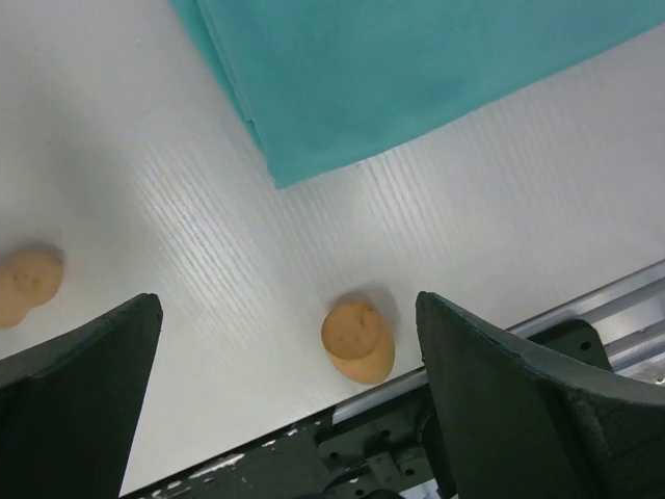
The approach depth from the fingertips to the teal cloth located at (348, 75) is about 126 mm.
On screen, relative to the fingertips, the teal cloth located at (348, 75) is higher.
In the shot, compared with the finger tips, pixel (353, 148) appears higher.
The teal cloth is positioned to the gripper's right.
